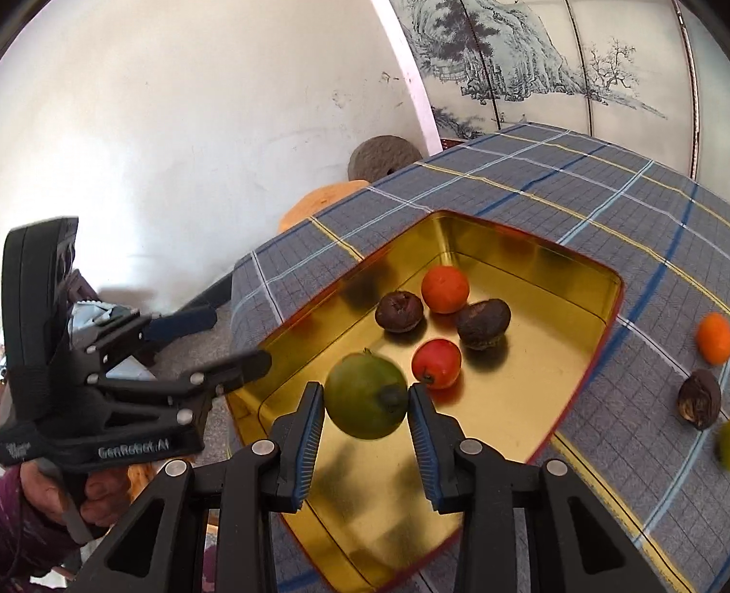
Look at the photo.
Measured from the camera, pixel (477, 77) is 104.0 cm away.
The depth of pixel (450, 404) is 17.7 cm.
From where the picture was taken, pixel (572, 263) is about 17.0 cm away.
